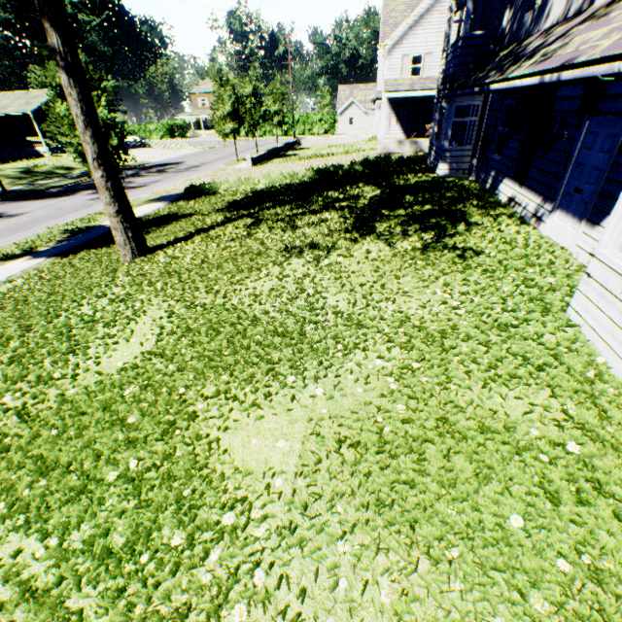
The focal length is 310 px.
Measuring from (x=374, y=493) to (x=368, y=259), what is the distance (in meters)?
4.91

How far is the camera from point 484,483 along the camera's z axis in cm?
265

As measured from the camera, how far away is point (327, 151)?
1299 inches

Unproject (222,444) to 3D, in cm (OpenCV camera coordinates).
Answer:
(-96, 145, 337)

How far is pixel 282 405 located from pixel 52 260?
1143cm

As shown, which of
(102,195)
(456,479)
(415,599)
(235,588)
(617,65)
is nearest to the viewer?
(415,599)

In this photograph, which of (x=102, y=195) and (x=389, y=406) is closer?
(x=389, y=406)

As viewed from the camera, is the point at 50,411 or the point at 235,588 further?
the point at 50,411

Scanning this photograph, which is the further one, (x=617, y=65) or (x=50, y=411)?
(x=50, y=411)

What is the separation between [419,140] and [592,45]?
21.9 m

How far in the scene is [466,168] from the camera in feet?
42.5

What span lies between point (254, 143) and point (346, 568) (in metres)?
54.9

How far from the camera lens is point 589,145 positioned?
5746mm

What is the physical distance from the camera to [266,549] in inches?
97.8

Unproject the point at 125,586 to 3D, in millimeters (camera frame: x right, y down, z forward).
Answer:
(-1417, 2109, 2381)

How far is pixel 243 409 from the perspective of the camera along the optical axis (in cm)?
370

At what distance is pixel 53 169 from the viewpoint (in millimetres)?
29328

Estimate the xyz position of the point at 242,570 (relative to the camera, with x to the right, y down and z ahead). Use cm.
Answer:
(-53, 199, 238)

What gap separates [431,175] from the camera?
13.7m

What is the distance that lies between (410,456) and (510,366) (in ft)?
5.66

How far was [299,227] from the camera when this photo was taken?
927 centimetres

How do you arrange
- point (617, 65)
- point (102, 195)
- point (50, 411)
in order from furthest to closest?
point (102, 195)
point (50, 411)
point (617, 65)

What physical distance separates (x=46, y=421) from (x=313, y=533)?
12.4 ft
